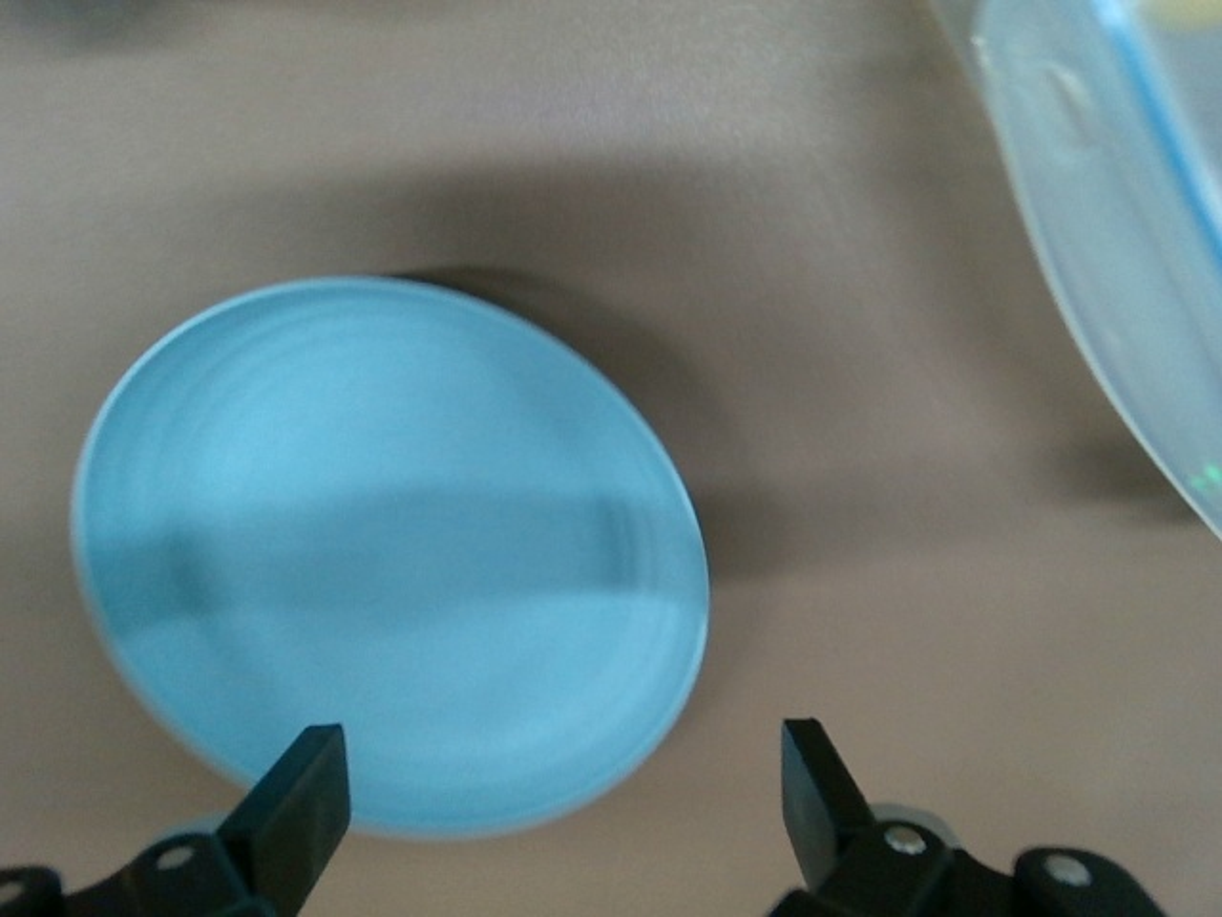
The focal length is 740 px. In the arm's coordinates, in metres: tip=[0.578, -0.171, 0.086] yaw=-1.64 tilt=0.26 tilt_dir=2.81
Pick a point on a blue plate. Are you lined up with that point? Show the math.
Blue plate: at (371, 511)
Where the gripper would land: (599, 538)
Gap right in the image: about -0.078 m
Gap up in the image: about 0.009 m
Image right, in the arm's axes = (cos(yaw), sin(yaw)) = (cos(-1.64), sin(-1.64)) = (-0.069, -0.998)
Image up, in the arm's axes = (-sin(yaw), cos(yaw)) = (0.998, -0.069)
Move = gap right * image right + gap up * image up = -0.078 * (-0.069, -0.998) + 0.009 * (0.998, -0.069) = (0.014, 0.077) m
New position = tip + move = (0.578, -0.171) + (0.014, 0.077) = (0.592, -0.094) m
Length of the move = sqrt(0.014^2 + 0.077^2) = 0.078 m
Lined up (within 0.02 m)? 0.078 >= 0.02, so no
